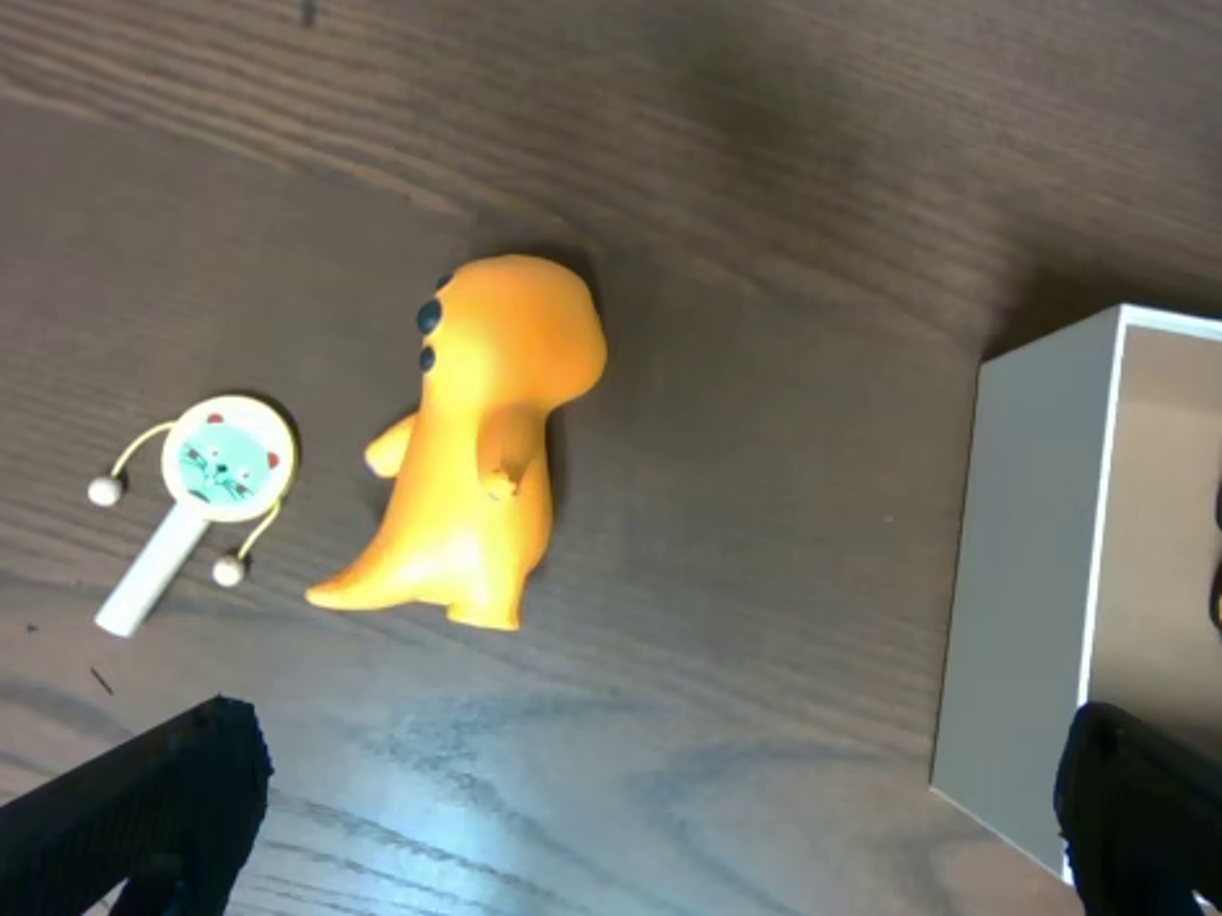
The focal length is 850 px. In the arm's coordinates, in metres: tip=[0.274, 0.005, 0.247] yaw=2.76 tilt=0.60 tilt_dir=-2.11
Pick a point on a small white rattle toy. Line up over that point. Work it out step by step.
Small white rattle toy: at (232, 445)
Going straight down, the gripper lands at: (580, 614)
Gap right in the image ≈ -0.141 m
Gap up in the image ≈ 0.066 m
Image right, in the arm's axes = (cos(yaw), sin(yaw)) = (cos(2.76), sin(2.76)) = (-0.928, 0.372)
Image up, in the arm's axes = (-sin(yaw), cos(yaw)) = (-0.372, -0.928)
Move = gap right · image right + gap up · image up = -0.141 · (-0.928, 0.372) + 0.066 · (-0.372, -0.928) = (0.106, -0.114) m
Target = tip + move = (0.274, 0.005) + (0.106, -0.114) = (0.380, -0.109) m
Length of the move = √(0.106² + (-0.114)²) = 0.156 m
Lined up before the move (within 0.02 m)? 0.156 ≥ 0.02, so no
